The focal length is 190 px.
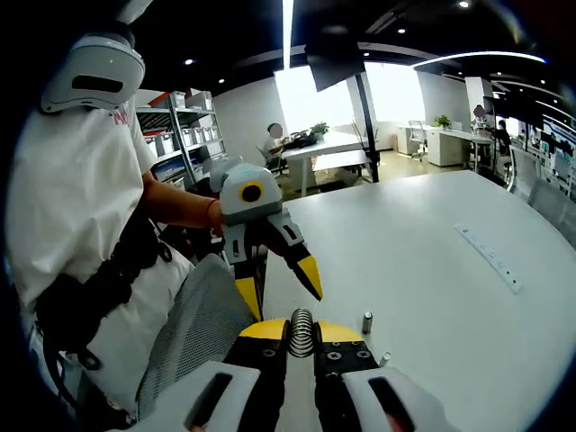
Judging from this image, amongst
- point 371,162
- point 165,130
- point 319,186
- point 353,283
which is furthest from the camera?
point 319,186

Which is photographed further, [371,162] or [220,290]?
[371,162]

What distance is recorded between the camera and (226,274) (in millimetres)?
373

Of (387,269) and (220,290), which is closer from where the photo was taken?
(220,290)

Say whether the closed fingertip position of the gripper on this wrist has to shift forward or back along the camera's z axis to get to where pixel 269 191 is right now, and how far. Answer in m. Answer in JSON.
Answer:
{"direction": "forward", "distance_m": 0.096}

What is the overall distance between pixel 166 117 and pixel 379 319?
8.138 ft

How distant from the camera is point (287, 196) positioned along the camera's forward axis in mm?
2836

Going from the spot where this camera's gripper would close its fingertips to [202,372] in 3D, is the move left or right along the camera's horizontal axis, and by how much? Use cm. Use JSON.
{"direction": "left", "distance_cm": 3.9}

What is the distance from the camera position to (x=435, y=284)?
0.317 m

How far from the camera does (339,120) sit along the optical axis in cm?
370.4

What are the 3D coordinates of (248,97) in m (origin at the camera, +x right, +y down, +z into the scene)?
(-1.049, -2.934, 3.372)

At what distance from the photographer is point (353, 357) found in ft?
0.233

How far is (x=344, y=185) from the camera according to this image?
8.455ft

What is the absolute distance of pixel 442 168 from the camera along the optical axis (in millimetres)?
2722

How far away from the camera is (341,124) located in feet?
12.343

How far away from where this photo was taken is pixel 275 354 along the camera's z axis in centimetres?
7.2

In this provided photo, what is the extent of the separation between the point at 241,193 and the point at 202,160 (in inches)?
121.00

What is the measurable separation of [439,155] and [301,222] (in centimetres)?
357.1

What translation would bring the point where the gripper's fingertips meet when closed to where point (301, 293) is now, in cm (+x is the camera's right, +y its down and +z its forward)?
(0.6, 7.6, 27.5)

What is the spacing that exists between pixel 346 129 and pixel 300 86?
4.669 ft

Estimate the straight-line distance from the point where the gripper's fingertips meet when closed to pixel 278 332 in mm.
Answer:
38

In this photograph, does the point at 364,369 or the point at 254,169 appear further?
the point at 254,169

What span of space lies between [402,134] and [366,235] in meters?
4.305

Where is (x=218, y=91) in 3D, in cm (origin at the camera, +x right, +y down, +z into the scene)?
(-178.0, -317.3, 322.1)

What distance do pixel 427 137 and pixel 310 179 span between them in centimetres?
269.0

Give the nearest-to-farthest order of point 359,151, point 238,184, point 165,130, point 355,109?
point 238,184, point 359,151, point 165,130, point 355,109

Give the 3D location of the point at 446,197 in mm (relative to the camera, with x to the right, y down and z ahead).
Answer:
(599, -132, 581)
